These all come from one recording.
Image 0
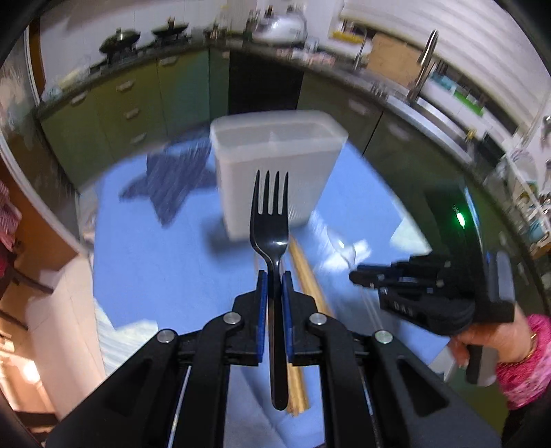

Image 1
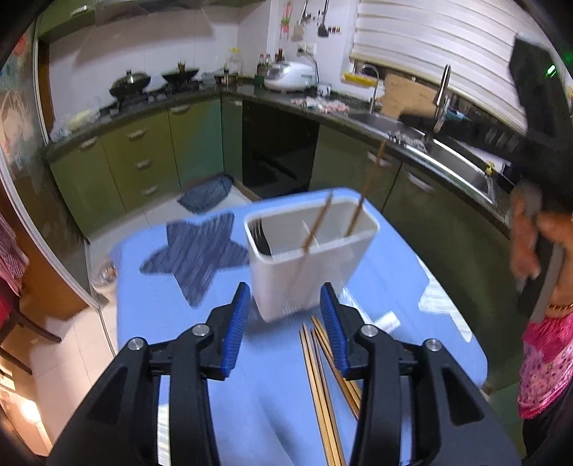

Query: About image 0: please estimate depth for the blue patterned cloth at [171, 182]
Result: about 35.1cm
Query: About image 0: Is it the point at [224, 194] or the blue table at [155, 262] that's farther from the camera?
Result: the blue table at [155, 262]
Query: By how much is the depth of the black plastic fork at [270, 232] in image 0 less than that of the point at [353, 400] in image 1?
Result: 8.8cm
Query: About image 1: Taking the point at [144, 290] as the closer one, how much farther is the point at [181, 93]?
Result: about 84.2cm
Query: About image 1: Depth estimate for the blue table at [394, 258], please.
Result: about 40.6cm
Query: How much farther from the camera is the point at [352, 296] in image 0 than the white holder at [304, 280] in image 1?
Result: 3.6cm
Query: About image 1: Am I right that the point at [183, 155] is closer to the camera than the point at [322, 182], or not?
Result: no
